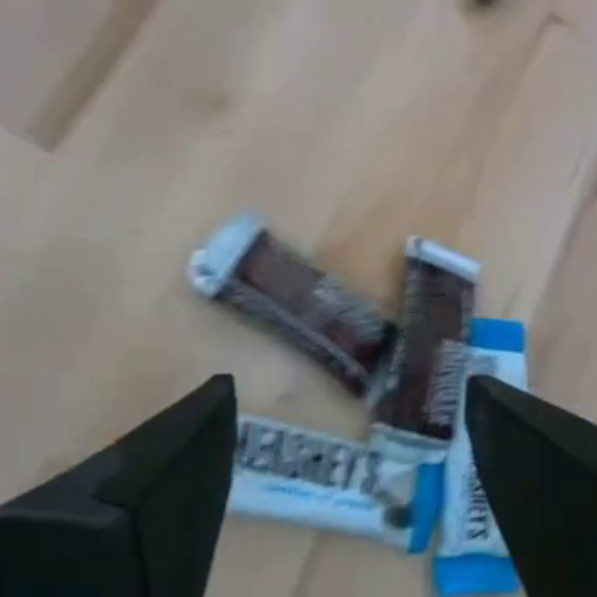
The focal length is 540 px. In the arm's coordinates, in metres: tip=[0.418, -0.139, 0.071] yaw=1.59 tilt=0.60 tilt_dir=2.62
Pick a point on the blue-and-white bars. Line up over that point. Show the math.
Blue-and-white bars: at (319, 473)
Where the gripper would land: (265, 394)
Offset right in the picture ≈ 0.016 m
Offset up in the picture ≈ -0.024 m
Picture right, in the arm's axes = (cos(yaw), sin(yaw)) = (cos(1.59), sin(1.59)) = (-0.019, 1.000)
Picture up, in the arm's axes = (-sin(yaw), cos(yaw)) = (-1.000, -0.019)
Move = offset right * picture right + offset up * picture up = 0.016 * (-0.019, 1.000) + (-0.024) * (-1.000, -0.019) = (0.024, 0.016) m
Goal = tip + move = (0.418, -0.139) + (0.024, 0.016) = (0.442, -0.123) m
Length of the move = sqrt(0.024^2 + 0.016^2) = 0.029 m
Lined up before the move (within 0.02 m)? 0.029 >= 0.02, so no
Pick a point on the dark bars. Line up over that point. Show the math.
Dark bars: at (344, 325)
Where the gripper would land: (265, 394)
Offset right in the picture ≈ 0.023 m
Offset up in the picture ≈ 0.023 m
Picture right, in the arm's axes = (cos(yaw), sin(yaw)) = (cos(1.59), sin(1.59)) = (-0.019, 1.000)
Picture up, in the arm's axes = (-sin(yaw), cos(yaw)) = (-1.000, -0.019)
Move = offset right * picture right + offset up * picture up = 0.023 * (-0.019, 1.000) + 0.023 * (-1.000, -0.019) = (-0.023, 0.023) m
Goal = tip + move = (0.418, -0.139) + (-0.023, 0.023) = (0.395, -0.116) m
Length of the move = sqrt((-0.023)^2 + 0.023^2) = 0.033 m
Lined up before the move (within 0.02 m)? 0.033 >= 0.02, so no
